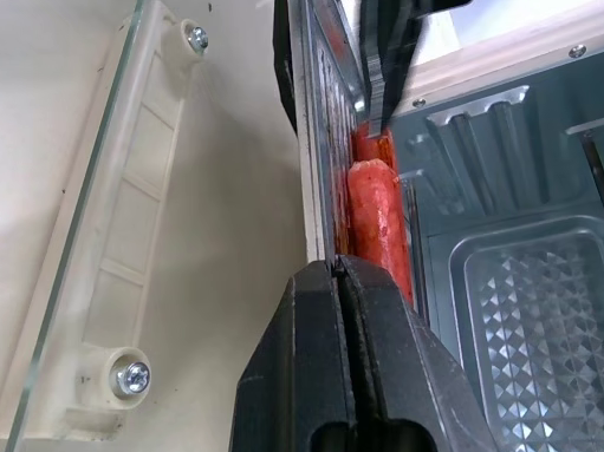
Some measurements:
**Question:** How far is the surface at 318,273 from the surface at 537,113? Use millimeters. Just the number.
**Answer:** 230

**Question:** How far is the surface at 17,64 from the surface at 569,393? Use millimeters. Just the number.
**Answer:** 305

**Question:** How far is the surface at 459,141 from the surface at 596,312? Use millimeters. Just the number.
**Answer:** 136

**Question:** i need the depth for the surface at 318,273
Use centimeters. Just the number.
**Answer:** 8.6

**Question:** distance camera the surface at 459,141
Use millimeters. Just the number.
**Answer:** 285

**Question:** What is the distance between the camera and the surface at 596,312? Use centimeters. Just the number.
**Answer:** 28.3

